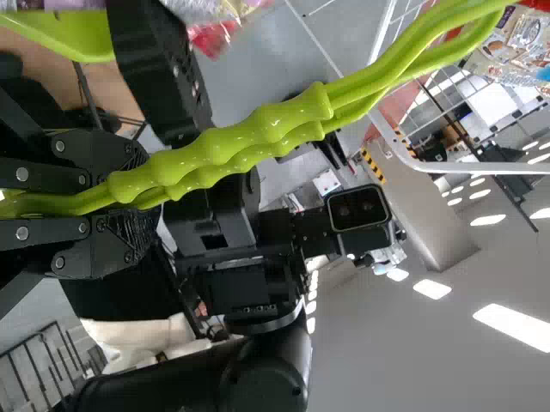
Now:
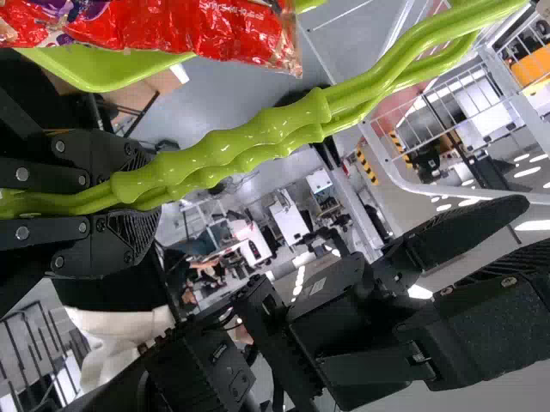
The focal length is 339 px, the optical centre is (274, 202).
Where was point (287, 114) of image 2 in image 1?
moved
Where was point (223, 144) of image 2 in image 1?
moved
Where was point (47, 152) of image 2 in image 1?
on the gripper
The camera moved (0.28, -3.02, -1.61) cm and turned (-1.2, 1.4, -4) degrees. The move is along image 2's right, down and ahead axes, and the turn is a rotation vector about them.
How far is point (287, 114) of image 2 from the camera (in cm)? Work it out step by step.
Same point in image 1: it moved, so can't triangulate
Depth: about 13.4 cm
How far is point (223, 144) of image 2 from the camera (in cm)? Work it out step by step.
Same point in image 1: it moved, so can't triangulate
Depth: about 13.8 cm
